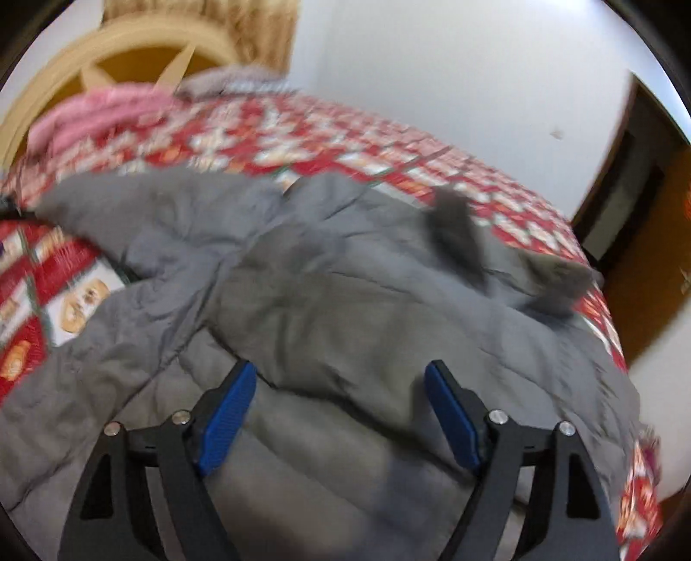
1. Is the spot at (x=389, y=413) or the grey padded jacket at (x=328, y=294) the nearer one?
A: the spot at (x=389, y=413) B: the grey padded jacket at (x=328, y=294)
A
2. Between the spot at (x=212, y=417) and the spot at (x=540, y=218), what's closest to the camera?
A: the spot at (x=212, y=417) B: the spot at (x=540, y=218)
A
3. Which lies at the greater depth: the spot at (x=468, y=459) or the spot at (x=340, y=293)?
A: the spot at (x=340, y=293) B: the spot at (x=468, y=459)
A
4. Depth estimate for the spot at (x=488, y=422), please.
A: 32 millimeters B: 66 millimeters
B
